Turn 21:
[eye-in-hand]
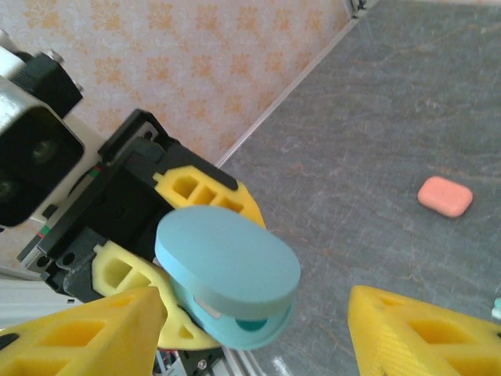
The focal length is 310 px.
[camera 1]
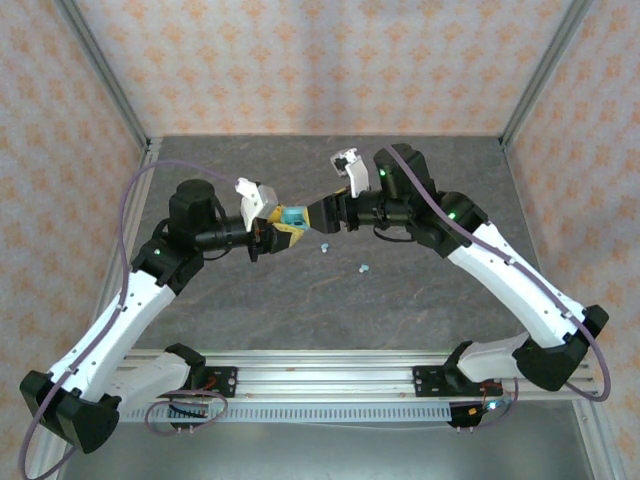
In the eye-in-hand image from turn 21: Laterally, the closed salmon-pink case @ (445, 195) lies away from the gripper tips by 9.9 inches to the right.
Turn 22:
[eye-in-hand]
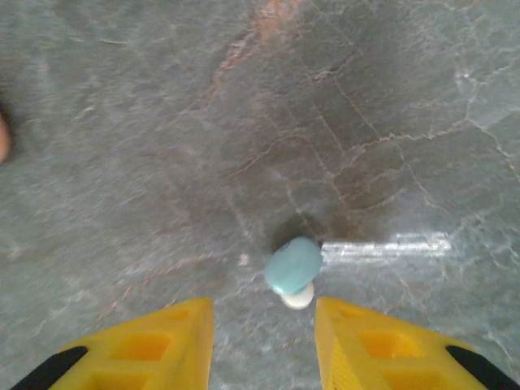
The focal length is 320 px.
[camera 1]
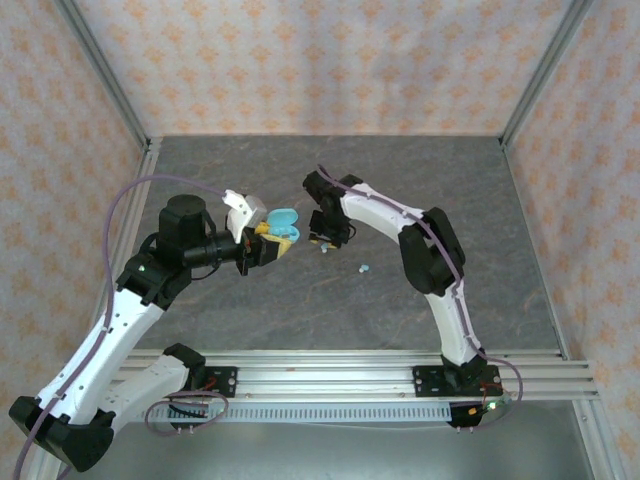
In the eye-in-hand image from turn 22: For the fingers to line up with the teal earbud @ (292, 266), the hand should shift 0.4 inches to the right.
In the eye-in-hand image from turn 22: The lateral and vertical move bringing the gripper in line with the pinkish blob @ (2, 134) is 3.7 inches to the left and 1.6 inches up.
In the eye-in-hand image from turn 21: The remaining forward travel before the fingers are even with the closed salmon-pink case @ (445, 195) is 11.3 inches.
